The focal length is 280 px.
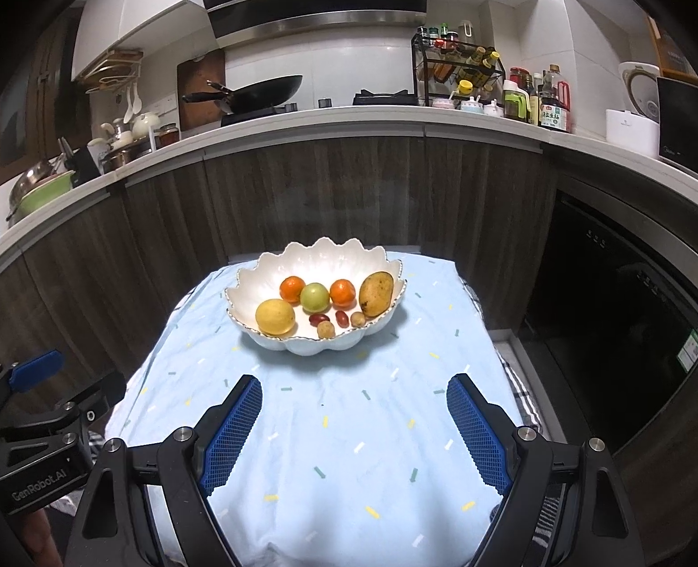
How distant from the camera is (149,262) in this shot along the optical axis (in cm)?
79.9

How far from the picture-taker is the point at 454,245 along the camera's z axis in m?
0.748

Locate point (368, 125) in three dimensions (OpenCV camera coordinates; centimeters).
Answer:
(4.6, -38.4, 58.5)

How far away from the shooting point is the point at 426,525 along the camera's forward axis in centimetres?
16.6

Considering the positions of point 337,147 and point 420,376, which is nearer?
point 420,376

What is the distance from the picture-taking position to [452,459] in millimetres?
221

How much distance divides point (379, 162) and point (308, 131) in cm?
19.3

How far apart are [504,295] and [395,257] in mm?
494

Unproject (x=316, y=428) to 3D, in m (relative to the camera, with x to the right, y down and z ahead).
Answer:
(-0.037, 0.159, 0.273)

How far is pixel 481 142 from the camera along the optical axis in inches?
22.87

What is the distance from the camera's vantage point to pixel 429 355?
1.147 feet

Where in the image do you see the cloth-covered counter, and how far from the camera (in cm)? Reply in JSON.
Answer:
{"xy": [350, 441], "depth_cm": 25.6}

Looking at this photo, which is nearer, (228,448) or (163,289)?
(228,448)

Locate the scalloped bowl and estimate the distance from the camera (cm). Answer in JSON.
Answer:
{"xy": [265, 271], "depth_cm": 49.5}

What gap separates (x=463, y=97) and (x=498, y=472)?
42.43 inches

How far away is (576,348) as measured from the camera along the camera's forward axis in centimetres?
54.0

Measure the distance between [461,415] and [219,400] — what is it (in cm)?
31.6

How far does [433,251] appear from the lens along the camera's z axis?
761 millimetres
